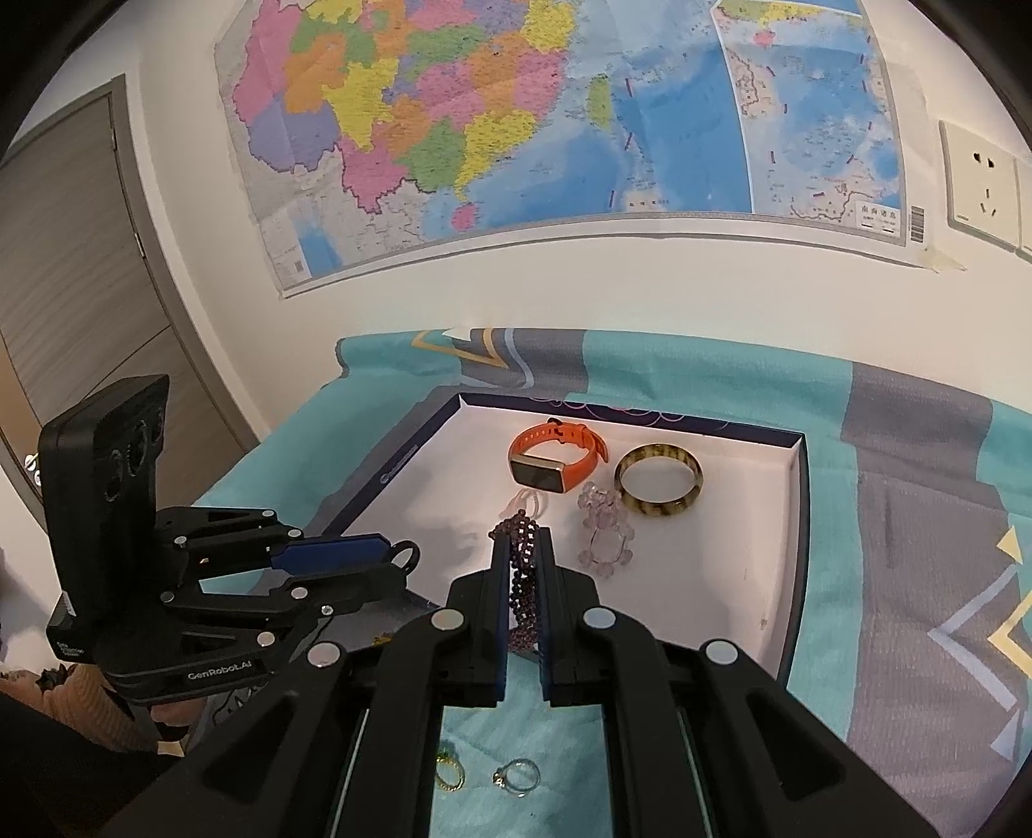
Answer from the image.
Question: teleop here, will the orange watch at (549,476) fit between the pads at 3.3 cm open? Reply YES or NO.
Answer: NO

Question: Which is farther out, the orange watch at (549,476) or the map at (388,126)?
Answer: The map

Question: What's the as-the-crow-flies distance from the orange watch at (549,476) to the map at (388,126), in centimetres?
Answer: 40.7 cm

